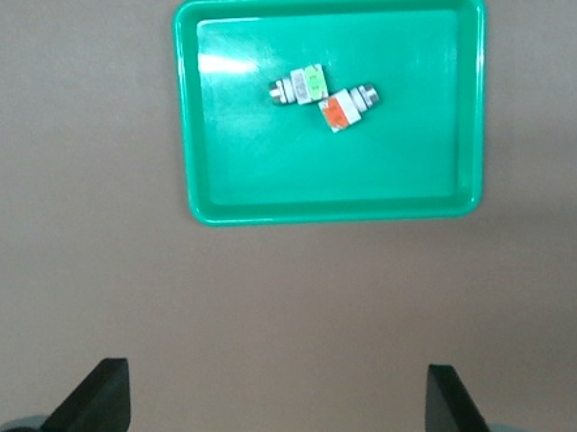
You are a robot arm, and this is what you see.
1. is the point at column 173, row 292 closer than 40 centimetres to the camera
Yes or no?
no
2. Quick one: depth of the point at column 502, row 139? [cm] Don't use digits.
fifty-eight centimetres
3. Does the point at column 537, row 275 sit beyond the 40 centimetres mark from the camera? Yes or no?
yes
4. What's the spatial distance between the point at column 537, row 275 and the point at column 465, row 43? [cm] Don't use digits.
thirty centimetres
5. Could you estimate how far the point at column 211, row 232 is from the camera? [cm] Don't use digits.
sixty-two centimetres
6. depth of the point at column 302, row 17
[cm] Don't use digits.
fifty-five centimetres
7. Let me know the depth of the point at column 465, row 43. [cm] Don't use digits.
fifty-four centimetres
